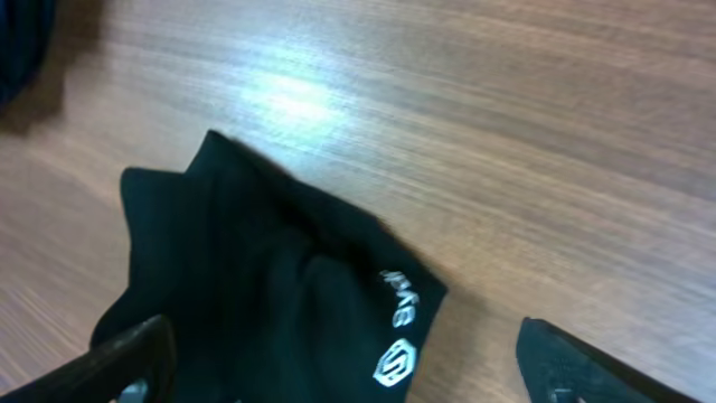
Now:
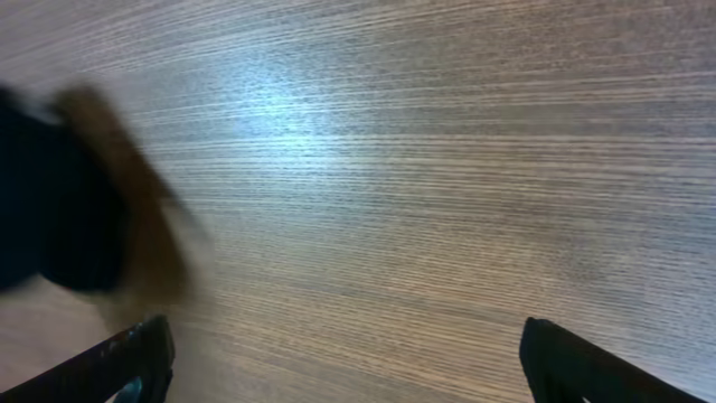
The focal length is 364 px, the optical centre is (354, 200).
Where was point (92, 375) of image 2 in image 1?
on the gripper
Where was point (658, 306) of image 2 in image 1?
out of view
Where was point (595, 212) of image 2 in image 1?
out of view
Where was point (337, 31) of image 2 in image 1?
[683, 77]
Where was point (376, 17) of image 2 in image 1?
out of view
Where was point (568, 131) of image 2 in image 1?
out of view
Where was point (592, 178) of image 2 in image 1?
out of view
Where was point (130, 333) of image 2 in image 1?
on the gripper
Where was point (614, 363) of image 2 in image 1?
on the gripper
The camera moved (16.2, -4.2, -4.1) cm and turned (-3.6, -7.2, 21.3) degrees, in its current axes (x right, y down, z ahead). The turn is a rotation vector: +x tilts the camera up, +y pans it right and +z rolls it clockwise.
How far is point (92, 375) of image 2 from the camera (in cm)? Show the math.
In image 1: it moves with the camera, so can't triangulate
Depth: about 6.5 cm
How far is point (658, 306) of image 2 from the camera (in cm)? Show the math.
In image 1: out of view, so can't triangulate
Depth: about 16.2 cm
